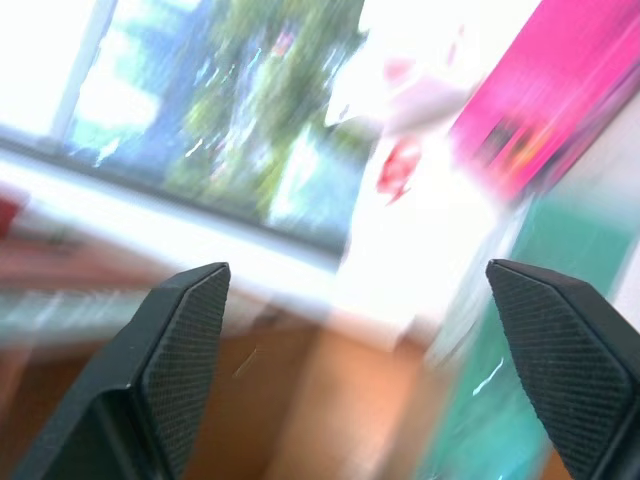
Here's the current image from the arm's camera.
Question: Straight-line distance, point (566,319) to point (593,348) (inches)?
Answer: 0.3 in.

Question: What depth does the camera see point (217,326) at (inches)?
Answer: 3.9 in.

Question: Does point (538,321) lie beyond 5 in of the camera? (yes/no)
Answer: No.

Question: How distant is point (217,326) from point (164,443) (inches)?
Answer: 1.4 in.

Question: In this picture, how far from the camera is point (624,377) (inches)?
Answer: 2.3 in.

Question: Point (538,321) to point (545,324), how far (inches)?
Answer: 0.1 in.

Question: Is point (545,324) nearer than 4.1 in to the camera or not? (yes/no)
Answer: Yes.

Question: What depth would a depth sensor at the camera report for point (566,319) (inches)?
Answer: 2.9 in.

